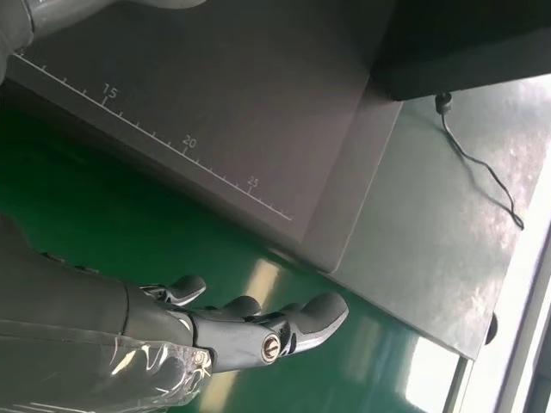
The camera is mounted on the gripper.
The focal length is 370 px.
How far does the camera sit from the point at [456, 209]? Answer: In camera coordinates, the point at [456, 209] has a depth of 13.5 in.
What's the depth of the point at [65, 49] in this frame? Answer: Looking through the camera, the point at [65, 49] is about 5.2 in away.
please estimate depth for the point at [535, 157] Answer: In camera coordinates, the point at [535, 157] has a depth of 16.6 in.
